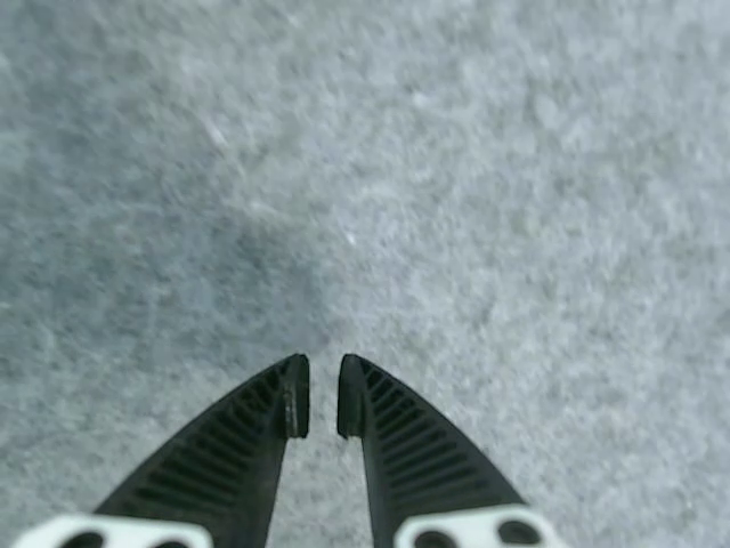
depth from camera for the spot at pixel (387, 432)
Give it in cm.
10.0 cm

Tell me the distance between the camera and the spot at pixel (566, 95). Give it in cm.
13.2 cm

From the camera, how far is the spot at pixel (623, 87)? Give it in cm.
13.1 cm

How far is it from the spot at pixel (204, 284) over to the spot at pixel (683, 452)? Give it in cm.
14.0 cm

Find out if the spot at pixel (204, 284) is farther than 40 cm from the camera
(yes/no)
No

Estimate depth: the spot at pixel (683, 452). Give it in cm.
14.1 cm

